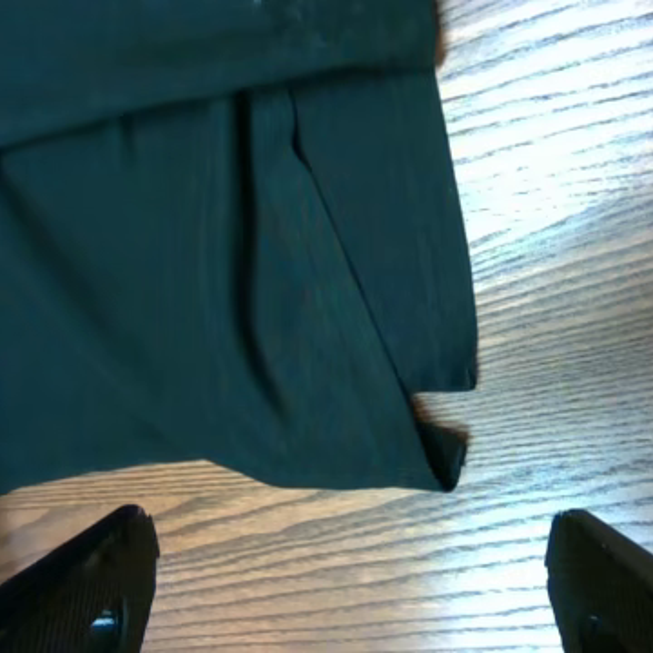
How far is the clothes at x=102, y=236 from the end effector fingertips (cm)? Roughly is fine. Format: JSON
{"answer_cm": 22}
